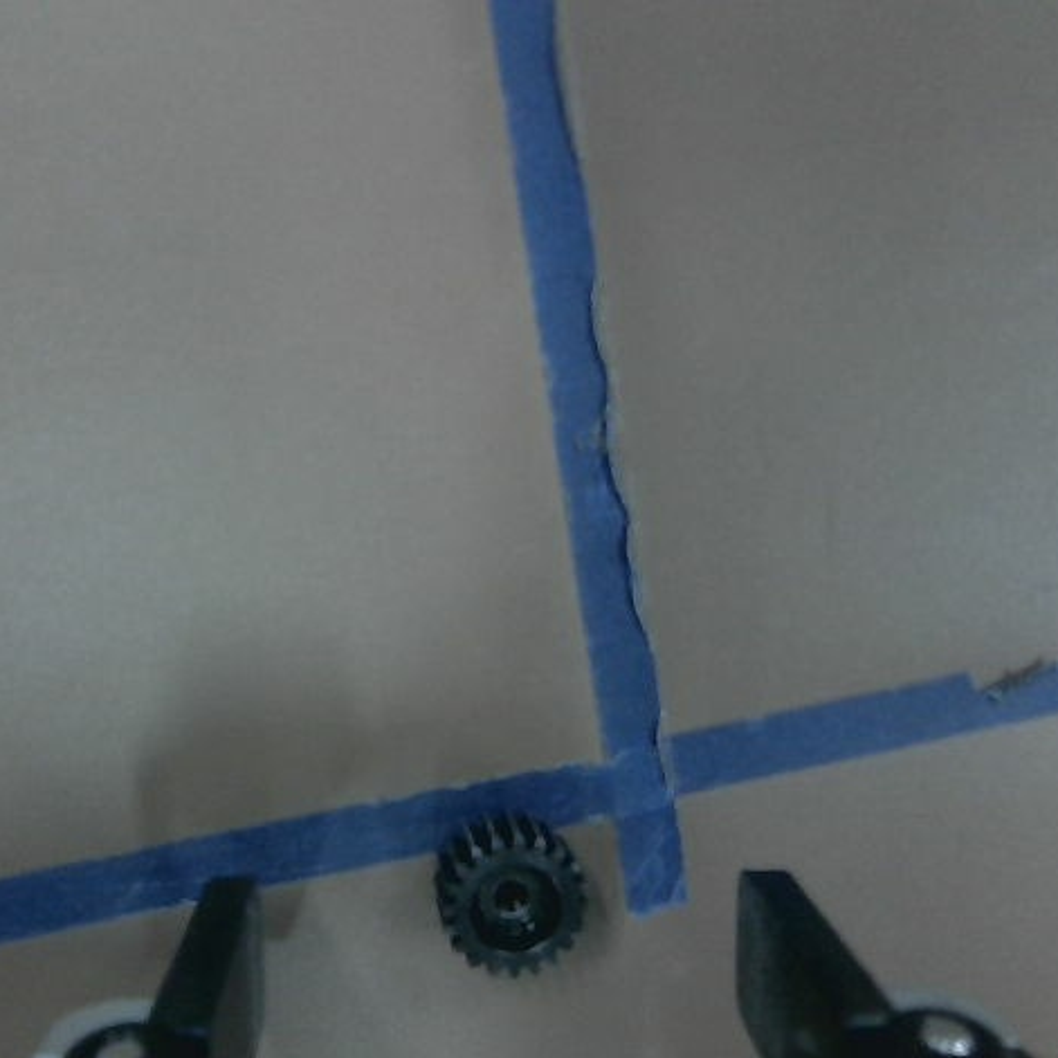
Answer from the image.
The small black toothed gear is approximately 0.9 inches in width.
